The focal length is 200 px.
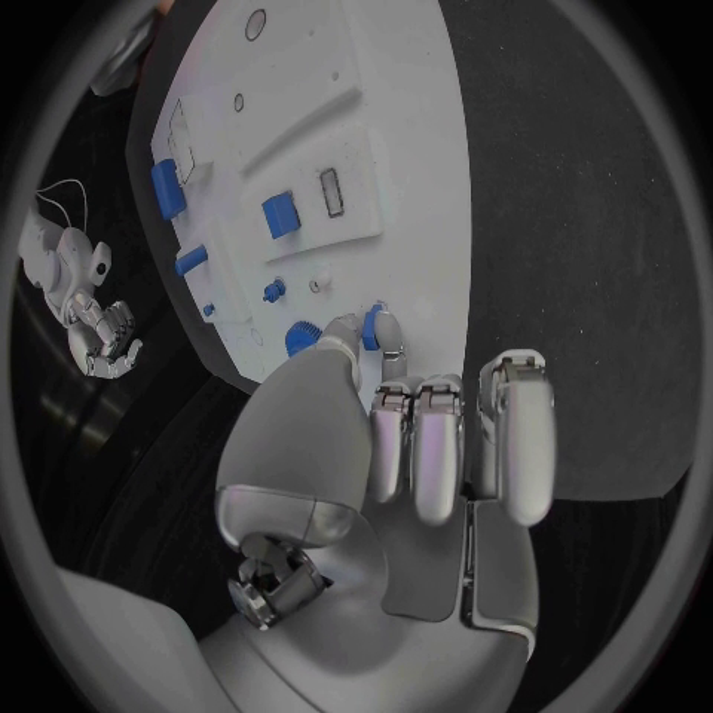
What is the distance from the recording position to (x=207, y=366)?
1.649 ft

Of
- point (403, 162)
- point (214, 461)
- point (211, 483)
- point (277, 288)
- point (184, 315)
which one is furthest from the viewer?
point (214, 461)

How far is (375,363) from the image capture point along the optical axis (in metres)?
0.175

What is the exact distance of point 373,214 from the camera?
103 millimetres

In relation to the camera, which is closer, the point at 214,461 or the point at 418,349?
the point at 418,349

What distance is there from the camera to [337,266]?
140 millimetres

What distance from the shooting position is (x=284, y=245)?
142 mm

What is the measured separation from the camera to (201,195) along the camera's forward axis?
15.8cm

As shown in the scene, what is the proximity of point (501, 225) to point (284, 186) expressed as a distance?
0.135 m

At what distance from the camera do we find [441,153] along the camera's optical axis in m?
0.076

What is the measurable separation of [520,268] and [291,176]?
147 mm

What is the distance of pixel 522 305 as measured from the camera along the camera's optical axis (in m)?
0.099

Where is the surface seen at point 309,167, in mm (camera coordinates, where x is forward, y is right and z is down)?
(100, -30, -93)

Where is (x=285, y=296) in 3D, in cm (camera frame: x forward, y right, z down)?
(18.3, -7.0, -4.8)

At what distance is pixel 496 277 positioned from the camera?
9.9 centimetres

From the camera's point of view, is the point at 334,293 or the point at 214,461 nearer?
the point at 334,293

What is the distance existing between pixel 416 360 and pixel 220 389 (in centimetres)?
110.6

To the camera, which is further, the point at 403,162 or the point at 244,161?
the point at 244,161

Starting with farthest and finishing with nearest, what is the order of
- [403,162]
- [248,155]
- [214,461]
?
[214,461]
[248,155]
[403,162]

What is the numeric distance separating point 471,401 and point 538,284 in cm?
9.1

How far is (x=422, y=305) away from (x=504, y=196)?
2.85 inches

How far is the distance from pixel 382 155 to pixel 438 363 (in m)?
0.116

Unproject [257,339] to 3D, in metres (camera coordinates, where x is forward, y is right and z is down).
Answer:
(0.253, -0.137, -0.021)
